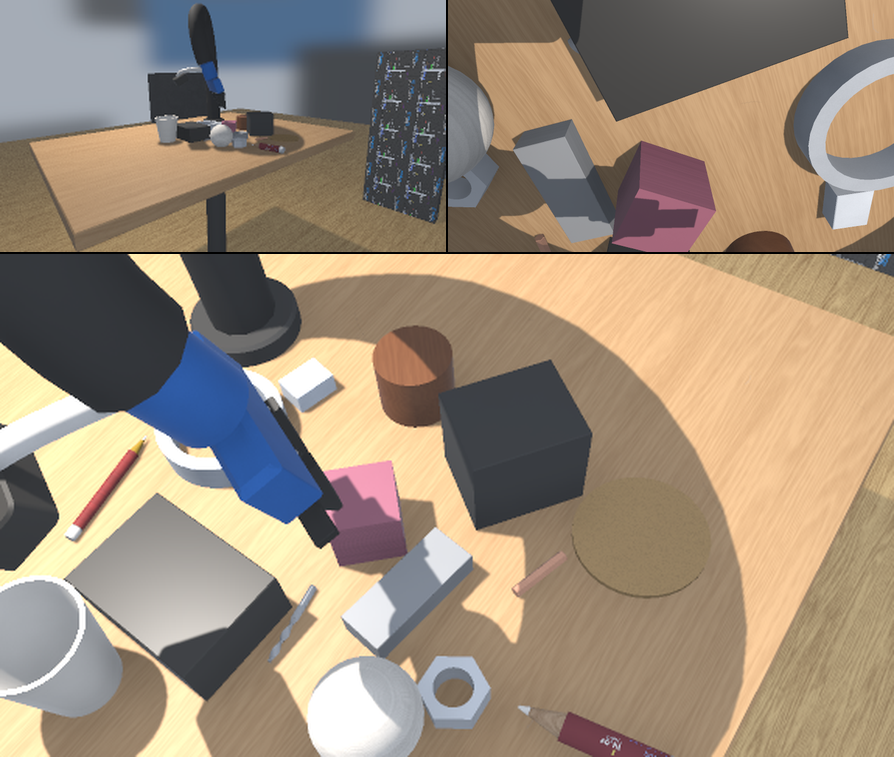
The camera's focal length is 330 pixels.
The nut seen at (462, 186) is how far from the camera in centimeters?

22.1 centimetres.

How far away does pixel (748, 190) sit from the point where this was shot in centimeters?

24.8 centimetres.

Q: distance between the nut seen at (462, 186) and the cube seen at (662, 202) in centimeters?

14.4 centimetres.

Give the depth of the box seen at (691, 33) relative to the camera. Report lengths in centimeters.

13.9 centimetres.

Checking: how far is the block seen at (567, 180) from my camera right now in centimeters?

20.6 centimetres.

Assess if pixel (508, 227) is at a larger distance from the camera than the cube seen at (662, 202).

Yes.

